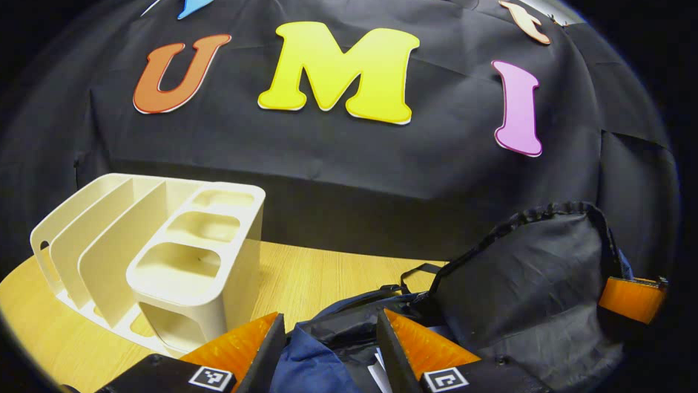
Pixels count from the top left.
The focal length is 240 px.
What's the distance between the spot at pixel 429,359 and the spot at pixel 398,356, in cm? Leave out the unit. -> 1.5
What's the distance between the spot at pixel 223,313 and the spot at pixel 294,193, in cm? Leave out the unit. -> 36.9
What's the distance between the spot at pixel 417,336 and the spot at pixel 506,174, in cm? Leave out the unit. -> 52.0
Farther one, the spot at pixel 223,313 or the spot at pixel 506,174? -> spot at pixel 506,174
Find the depth of the spot at pixel 294,193. Answer in cm. Leave out the unit. -> 49.8
Which has the larger depth value, the spot at pixel 305,152 or the spot at pixel 398,356? -> spot at pixel 305,152
In this image, which is closer: the spot at pixel 429,359 or the spot at pixel 417,336? -> spot at pixel 429,359
